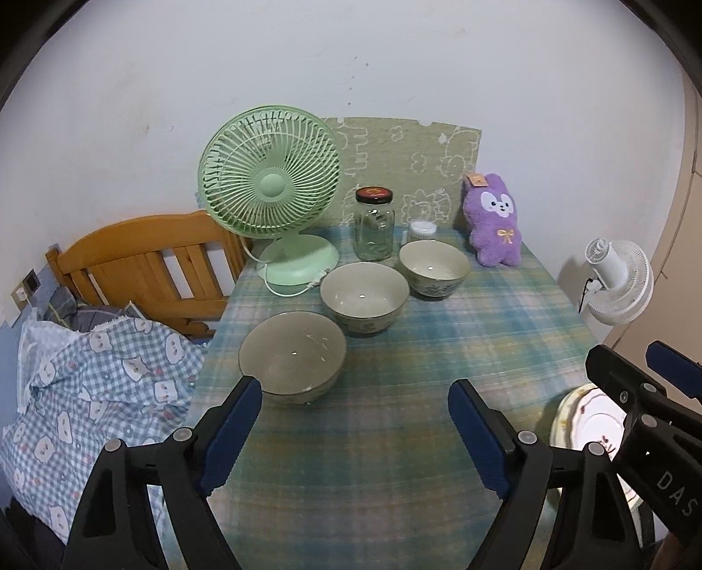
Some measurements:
<question>What distance separates the spot at pixel (452, 503) from the camera?
(A) 8.1 inches (B) 5.4 inches (C) 12.1 inches</question>
<answer>A</answer>
<question>What's the camera depth reading for the spot at pixel (260, 148)?
(A) 8.8 inches (B) 17.4 inches (C) 6.3 inches (D) 12.4 inches</question>
<answer>D</answer>
<question>does the spot at pixel (172, 314) exceed 55 inches in distance from the camera
(A) No (B) Yes</question>
<answer>A</answer>
<question>Please verify whether the lens is less than 50 inches from the spot at pixel (434, 129).
(A) No (B) Yes</question>
<answer>B</answer>
<question>Say how far the spot at pixel (525, 417) is from the spot at pixel (452, 503).
(A) 3.9 inches (B) 9.3 inches (C) 2.5 inches (D) 6.0 inches</question>
<answer>D</answer>
<question>Estimate how far from the lens the spot at pixel (401, 433) is.
(A) 11.0 inches (B) 23.7 inches (C) 51.2 inches (D) 110.3 inches</question>
<answer>A</answer>
<question>How far off is the spot at pixel (525, 417) from whoever took this picture?
(A) 5.4 inches (B) 10.8 inches</question>
<answer>B</answer>
<question>How much distance separates the camera from the spot at pixel (389, 533)?
(A) 10.8 inches (B) 7.3 inches</question>
<answer>B</answer>
